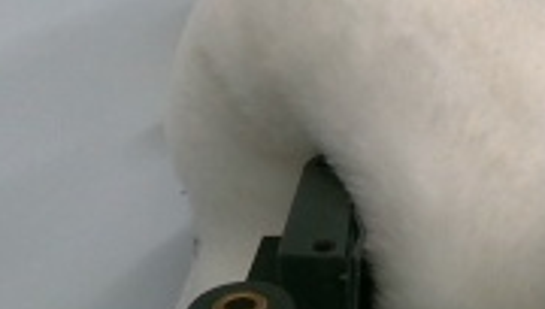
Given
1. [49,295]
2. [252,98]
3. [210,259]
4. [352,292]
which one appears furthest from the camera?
[49,295]

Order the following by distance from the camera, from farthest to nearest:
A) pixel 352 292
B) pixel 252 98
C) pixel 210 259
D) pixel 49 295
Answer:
pixel 49 295 → pixel 210 259 → pixel 252 98 → pixel 352 292

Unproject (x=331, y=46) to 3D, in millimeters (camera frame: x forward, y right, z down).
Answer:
(103, 9, -17)

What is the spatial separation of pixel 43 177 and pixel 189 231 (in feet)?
0.14

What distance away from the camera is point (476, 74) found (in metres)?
0.08

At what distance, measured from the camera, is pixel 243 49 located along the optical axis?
0.327 ft

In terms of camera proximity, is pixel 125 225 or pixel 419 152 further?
pixel 125 225

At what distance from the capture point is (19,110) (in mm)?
203

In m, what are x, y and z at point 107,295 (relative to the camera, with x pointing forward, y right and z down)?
(0.183, -0.042, 0.037)

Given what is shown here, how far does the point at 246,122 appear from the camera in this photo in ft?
0.36

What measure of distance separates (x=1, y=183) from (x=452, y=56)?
14.3 centimetres

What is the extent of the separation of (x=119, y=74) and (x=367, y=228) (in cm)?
15.2

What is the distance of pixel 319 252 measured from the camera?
0.256 ft

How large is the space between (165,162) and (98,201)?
0.078ft

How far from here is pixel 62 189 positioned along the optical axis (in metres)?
0.20

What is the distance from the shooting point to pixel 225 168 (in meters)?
0.12

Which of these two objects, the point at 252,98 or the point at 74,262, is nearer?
the point at 252,98

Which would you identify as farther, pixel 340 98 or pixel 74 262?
pixel 74 262

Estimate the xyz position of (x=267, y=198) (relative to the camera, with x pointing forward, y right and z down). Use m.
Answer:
(0.117, 0.000, 0.008)

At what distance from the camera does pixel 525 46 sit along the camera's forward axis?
88mm

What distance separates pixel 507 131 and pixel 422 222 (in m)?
0.02

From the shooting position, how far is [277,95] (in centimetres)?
9.8
